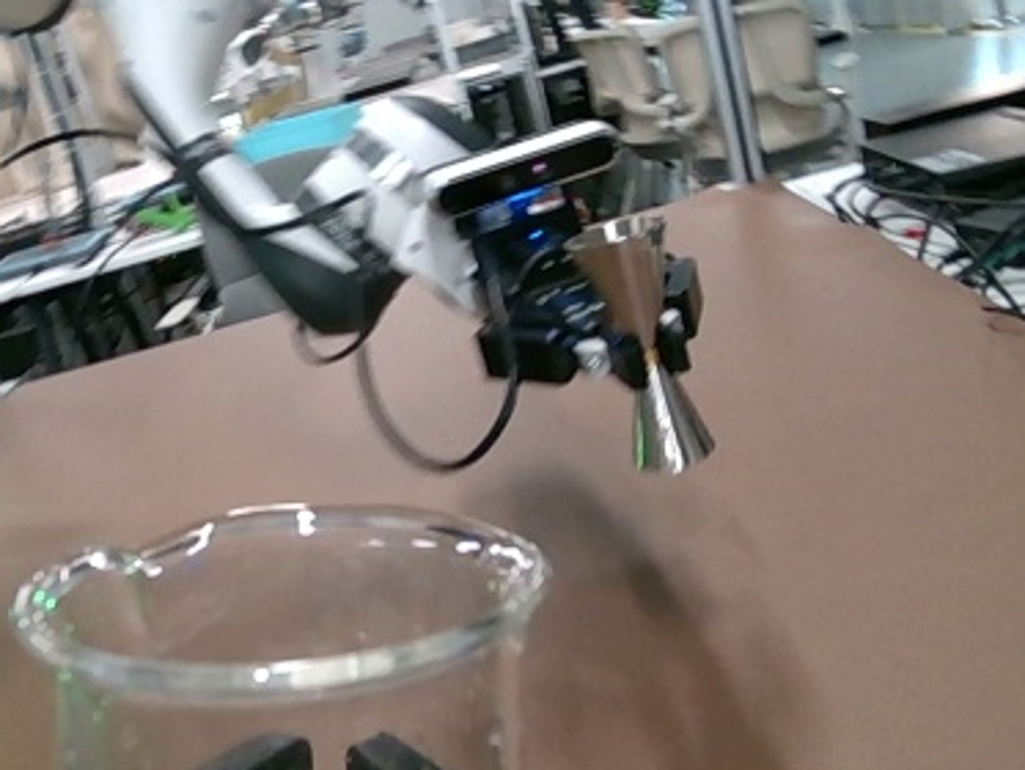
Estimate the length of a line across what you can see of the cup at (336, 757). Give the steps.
Real size ~ 4.4 cm
Edges: (64, 757), (515, 757)
Size in pixels = 515 - 64 = 451 px
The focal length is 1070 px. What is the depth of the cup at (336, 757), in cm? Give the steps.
Depth = focal length * real size / size in pixels = 1070 * 4.4 / 451 = 10.4 cm
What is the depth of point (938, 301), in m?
0.918
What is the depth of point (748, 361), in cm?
91.0
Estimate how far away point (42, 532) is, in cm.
99.8
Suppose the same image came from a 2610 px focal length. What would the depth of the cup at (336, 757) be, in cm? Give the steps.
Depth = focal length * real size / size in pixels = 2610 * 4.4 / 451 = 25.5 cm
